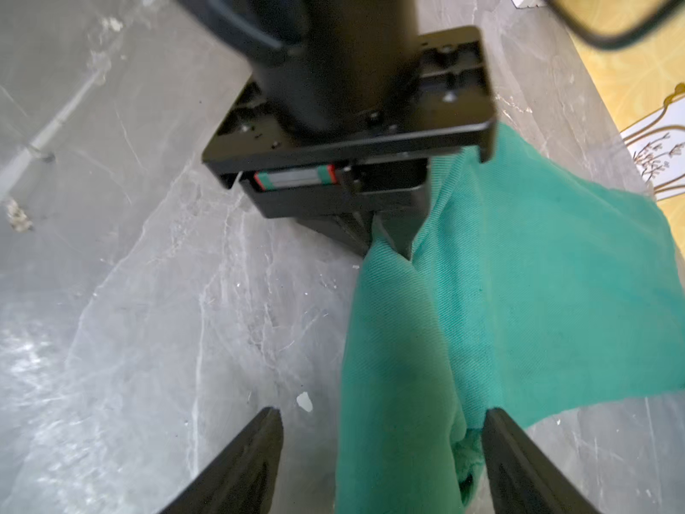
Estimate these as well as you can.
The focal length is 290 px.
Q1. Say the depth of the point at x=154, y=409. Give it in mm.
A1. Somewhere near 137 mm.

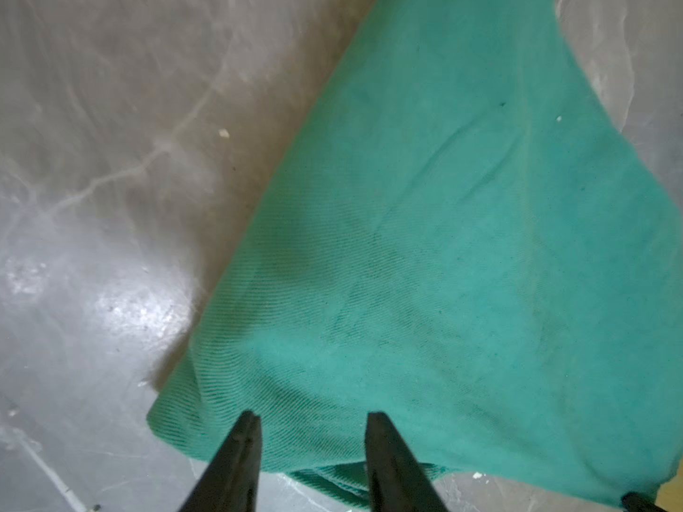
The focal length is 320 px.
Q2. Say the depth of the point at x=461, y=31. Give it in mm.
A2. Somewhere near 142 mm.

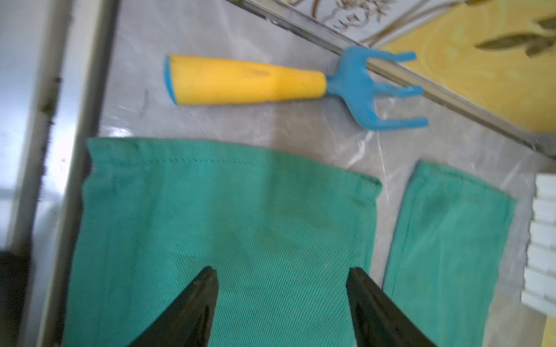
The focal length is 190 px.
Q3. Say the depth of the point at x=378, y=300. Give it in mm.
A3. Somewhere near 70 mm.

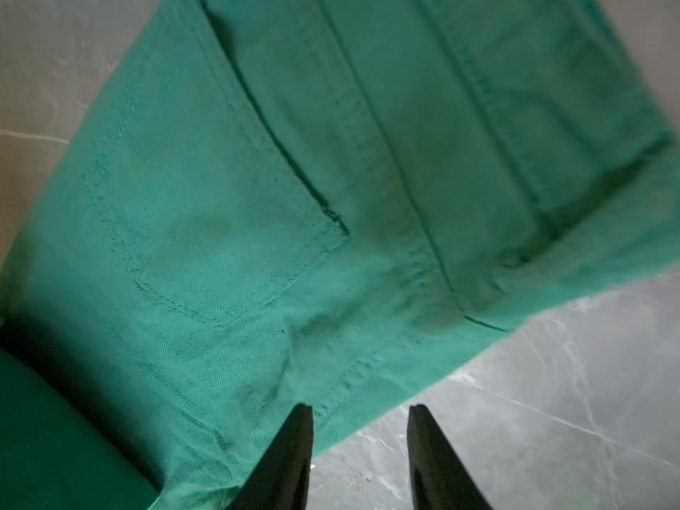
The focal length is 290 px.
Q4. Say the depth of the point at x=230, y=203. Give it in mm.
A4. Somewhere near 144 mm.

